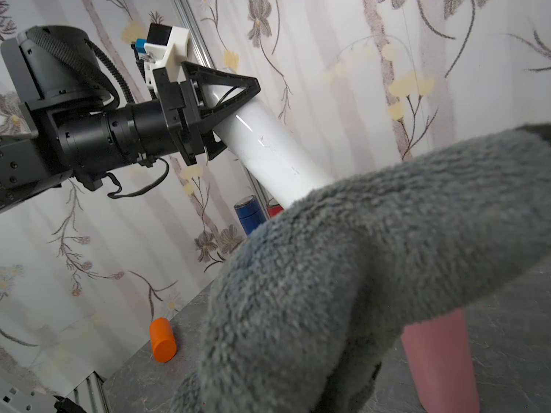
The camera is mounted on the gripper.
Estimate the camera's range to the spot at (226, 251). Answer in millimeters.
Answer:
~916 mm
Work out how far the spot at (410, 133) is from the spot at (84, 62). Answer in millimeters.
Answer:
~625 mm
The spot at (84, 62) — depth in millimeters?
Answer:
~220 mm
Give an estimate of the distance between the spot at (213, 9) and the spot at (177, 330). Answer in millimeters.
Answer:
~933 mm
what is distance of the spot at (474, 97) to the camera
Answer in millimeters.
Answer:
~502 mm
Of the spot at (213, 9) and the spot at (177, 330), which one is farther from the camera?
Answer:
the spot at (213, 9)
